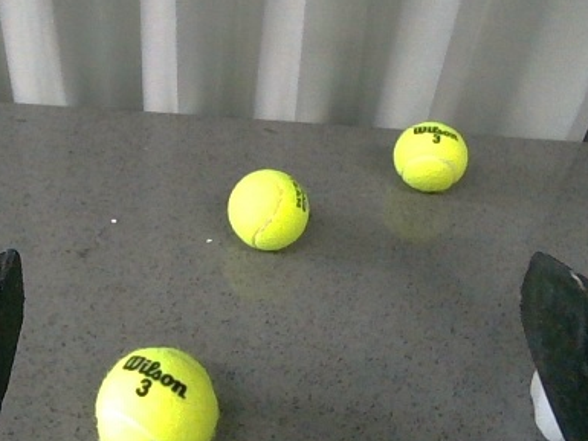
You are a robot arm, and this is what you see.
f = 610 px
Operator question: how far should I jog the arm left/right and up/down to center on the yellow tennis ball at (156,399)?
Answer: Go 1.5 inches left and 8.2 inches down.
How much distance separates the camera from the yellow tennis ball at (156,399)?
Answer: I'd estimate 12.8 inches.
